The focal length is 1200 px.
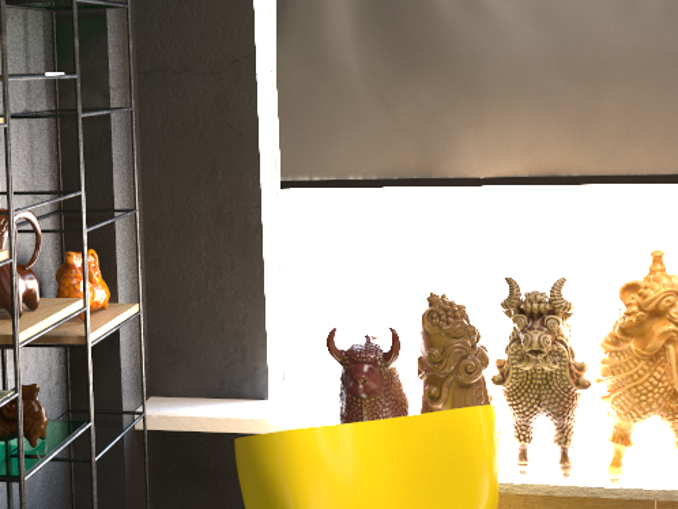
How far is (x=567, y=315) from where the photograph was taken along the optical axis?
351 centimetres

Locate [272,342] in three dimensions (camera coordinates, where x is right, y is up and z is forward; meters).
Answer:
(-0.24, -0.31, 4.38)

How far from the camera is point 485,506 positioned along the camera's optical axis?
2.98 metres

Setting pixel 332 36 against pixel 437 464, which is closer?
pixel 437 464

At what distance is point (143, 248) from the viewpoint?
14.1 ft

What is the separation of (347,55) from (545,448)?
140 centimetres

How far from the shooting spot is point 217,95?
164 inches

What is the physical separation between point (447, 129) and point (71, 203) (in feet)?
4.22

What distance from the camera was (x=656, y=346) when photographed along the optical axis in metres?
3.37

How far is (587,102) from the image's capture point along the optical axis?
3987 millimetres

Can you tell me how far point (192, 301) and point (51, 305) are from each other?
0.96 m

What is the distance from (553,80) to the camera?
157 inches

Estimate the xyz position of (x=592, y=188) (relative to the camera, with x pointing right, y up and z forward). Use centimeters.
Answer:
(88, 24, 431)

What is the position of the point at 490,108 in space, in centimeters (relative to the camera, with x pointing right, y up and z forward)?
(50, 48, 401)

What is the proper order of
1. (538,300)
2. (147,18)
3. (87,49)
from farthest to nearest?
(147,18)
(87,49)
(538,300)

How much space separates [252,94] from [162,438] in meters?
1.28

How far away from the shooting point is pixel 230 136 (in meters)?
4.19

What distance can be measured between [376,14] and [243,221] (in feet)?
2.81

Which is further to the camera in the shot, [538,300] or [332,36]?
[332,36]

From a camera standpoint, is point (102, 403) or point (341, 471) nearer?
point (341, 471)

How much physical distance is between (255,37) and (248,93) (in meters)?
0.20

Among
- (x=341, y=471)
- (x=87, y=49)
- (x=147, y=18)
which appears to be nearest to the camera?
(x=341, y=471)

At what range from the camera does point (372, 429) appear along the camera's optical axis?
2.98 meters
